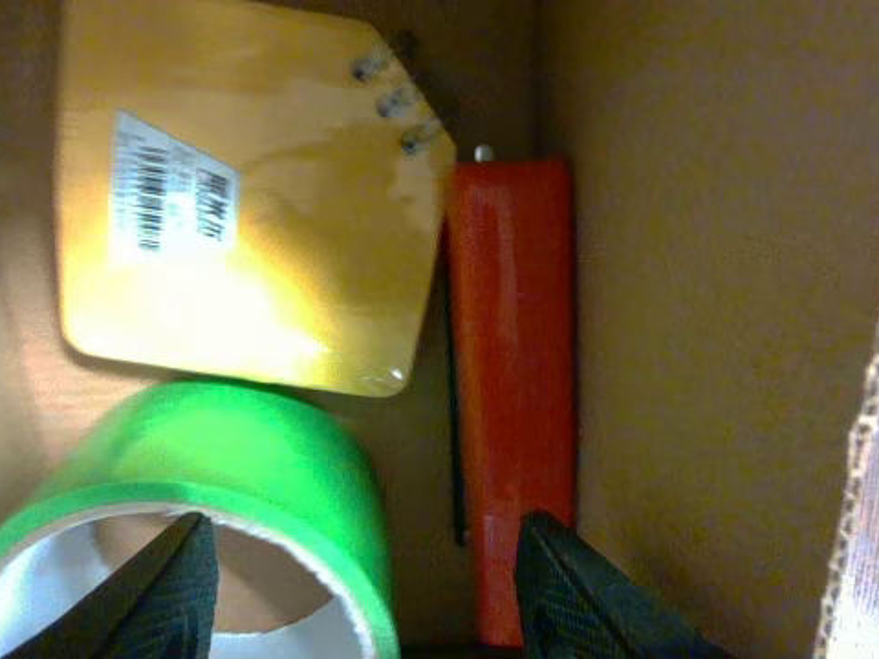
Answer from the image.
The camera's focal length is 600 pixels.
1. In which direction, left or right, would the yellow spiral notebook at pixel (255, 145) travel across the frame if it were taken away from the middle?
Left.
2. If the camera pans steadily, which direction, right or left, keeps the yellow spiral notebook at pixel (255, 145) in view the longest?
Left.
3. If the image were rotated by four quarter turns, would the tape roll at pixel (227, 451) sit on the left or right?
Left.
